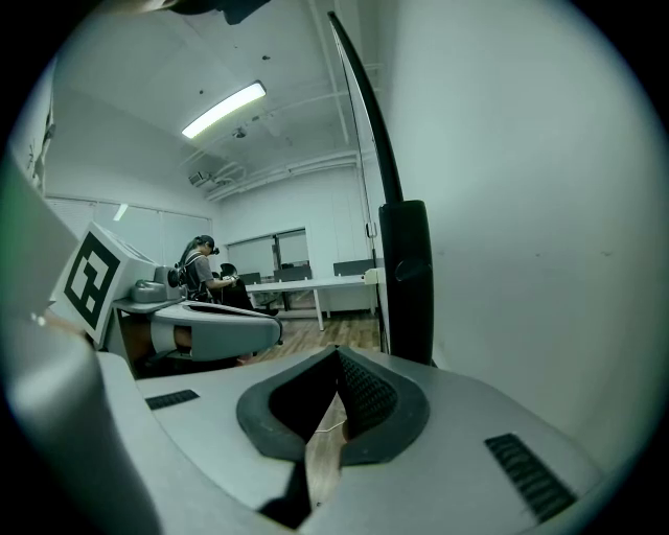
**Question:** Depth reading at the surface at x=345, y=324? Reply in plain English.
**Answer:** Roughly 2.48 metres from the viewpoint.

**Question:** Which one is more distant from the lens: the surface at x=304, y=122 or the surface at x=222, y=200? Reply in plain English.
**Answer:** My answer is the surface at x=222, y=200.

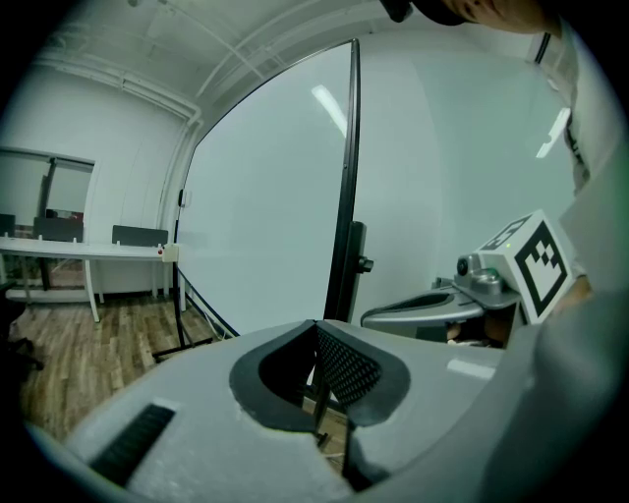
**Question:** Depth reading at the surface at x=200, y=132? Reply in plain English.
**Answer:** Roughly 1.78 metres from the viewpoint.

**Question:** Which one is more distant from the lens: the surface at x=433, y=243 or the surface at x=271, y=351? Reply in plain English.
**Answer:** My answer is the surface at x=433, y=243.

